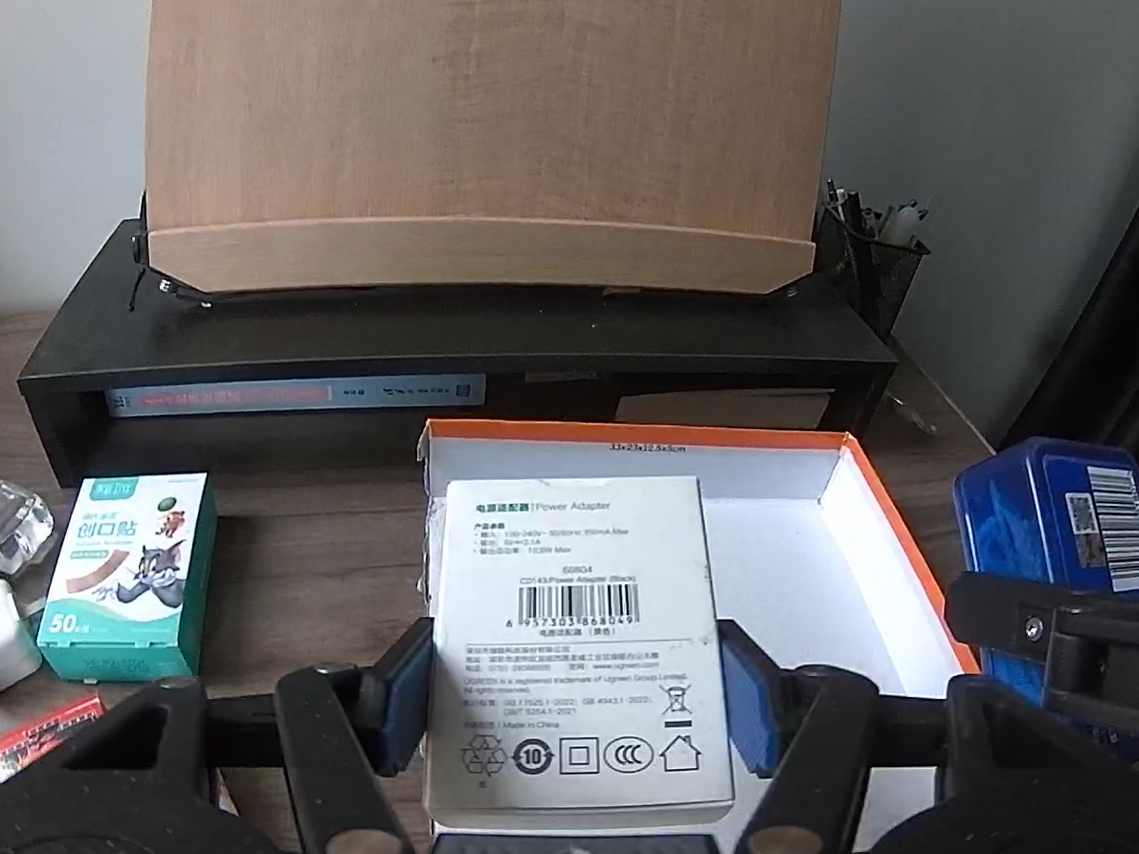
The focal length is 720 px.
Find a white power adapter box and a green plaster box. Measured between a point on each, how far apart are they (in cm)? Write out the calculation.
White power adapter box: pixel (577, 642), depth ~ 13.6 cm
Green plaster box: pixel (125, 576), depth ~ 26.2 cm
Offset across the image ~ 19.6 cm
Depth offset = 26.2 - 13.6 = 12.6 cm
Total distance = sqrt(offset across the image**2 + depth offset**2) = sqrt(19.6**2 + 12.6**2) = 23.3 cm
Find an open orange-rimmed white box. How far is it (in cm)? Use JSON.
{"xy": [873, 507], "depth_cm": 35.4}
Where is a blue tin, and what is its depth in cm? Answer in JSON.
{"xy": [1060, 546], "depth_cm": 14.5}
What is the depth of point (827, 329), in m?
0.41
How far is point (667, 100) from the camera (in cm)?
35.9
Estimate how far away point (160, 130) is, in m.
0.30
